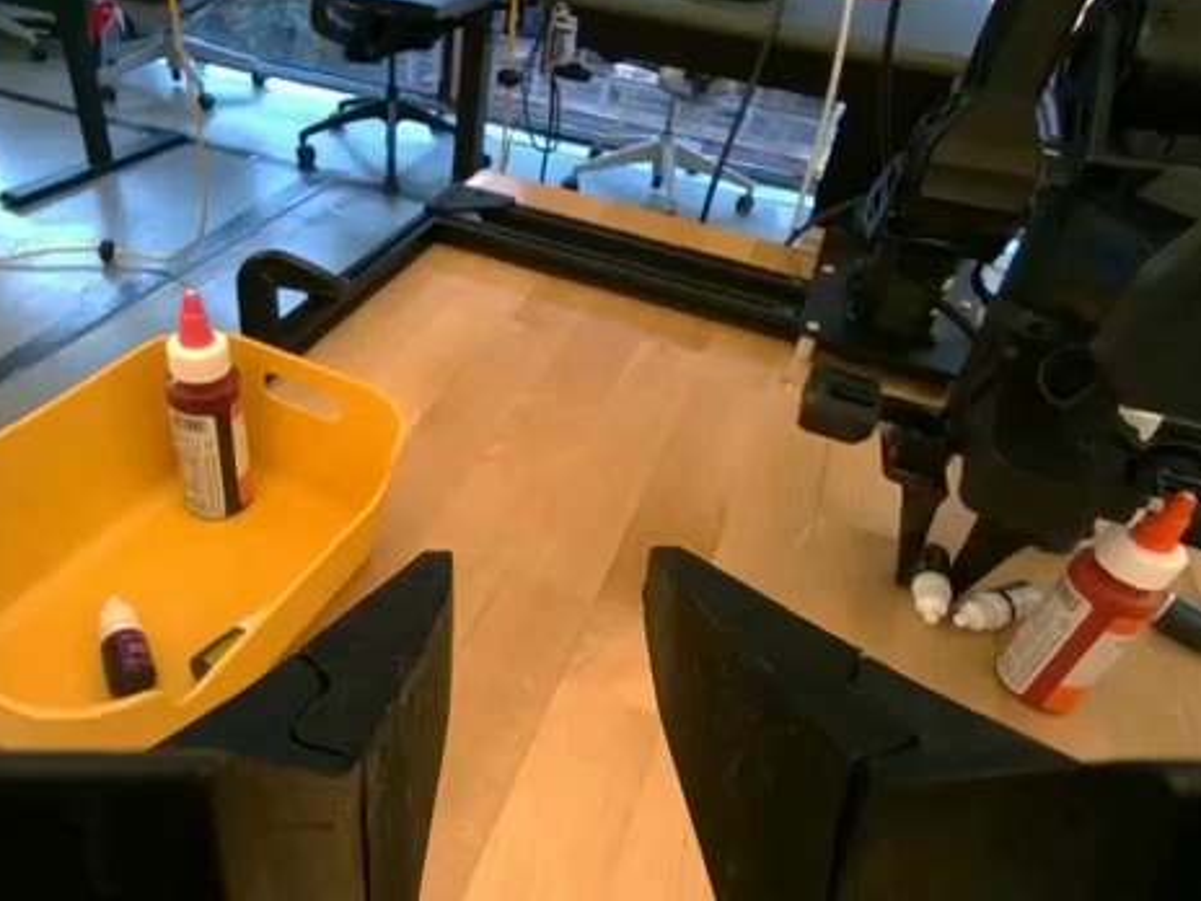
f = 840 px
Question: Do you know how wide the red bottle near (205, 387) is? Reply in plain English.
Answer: A gripper closing on the red bottle near (205, 387) needs an opening of about 3.3cm.

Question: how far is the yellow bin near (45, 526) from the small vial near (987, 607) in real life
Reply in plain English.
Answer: A string stretched from the small vial near (987, 607) to the yellow bin near (45, 526) would measure 45.2cm.

